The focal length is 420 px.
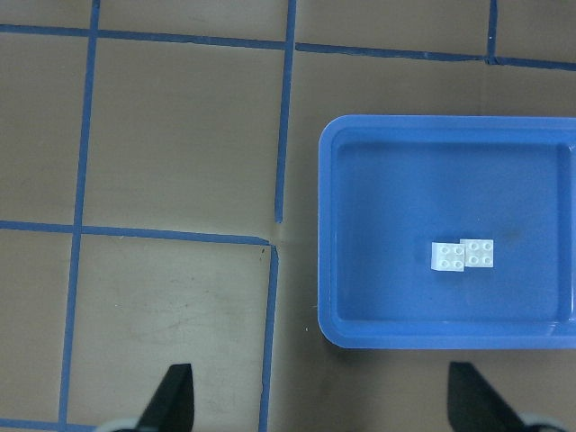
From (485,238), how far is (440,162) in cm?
10.7

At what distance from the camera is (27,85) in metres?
0.509

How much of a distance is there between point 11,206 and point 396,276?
474 mm

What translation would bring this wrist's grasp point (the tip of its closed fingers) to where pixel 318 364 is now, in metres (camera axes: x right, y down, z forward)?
(0.021, 0.119, 0.341)

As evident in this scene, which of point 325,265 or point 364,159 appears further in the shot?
point 364,159

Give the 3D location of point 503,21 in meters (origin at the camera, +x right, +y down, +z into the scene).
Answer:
(0.263, -0.242, 0.512)

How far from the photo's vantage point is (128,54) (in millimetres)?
511

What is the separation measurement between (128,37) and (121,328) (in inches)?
13.98

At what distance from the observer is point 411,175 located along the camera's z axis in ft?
1.661

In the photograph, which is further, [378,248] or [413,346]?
[378,248]

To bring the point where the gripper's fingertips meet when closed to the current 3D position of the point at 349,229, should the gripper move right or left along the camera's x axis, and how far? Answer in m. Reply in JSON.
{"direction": "right", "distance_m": 0.059}

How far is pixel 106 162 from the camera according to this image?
0.507 metres

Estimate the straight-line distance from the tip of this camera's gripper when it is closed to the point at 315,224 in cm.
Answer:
34.9

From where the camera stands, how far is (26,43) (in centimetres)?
51.0

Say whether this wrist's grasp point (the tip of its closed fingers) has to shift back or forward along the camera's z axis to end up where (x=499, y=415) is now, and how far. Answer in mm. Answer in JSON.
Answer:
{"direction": "back", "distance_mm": 48}

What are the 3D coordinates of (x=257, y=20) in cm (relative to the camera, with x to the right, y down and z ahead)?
(-4.0, -24.2, 51.2)

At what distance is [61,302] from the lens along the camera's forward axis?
0.503 meters

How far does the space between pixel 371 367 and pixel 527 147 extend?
0.328 metres

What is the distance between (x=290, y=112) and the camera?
0.509 metres

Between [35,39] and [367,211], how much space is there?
459mm

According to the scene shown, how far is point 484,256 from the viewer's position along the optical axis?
0.485 metres

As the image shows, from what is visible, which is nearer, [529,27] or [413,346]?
[413,346]

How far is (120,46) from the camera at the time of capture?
51.1 cm

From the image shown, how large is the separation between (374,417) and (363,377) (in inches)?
1.94

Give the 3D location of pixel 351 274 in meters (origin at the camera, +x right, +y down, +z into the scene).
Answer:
(0.074, 0.068, 0.503)
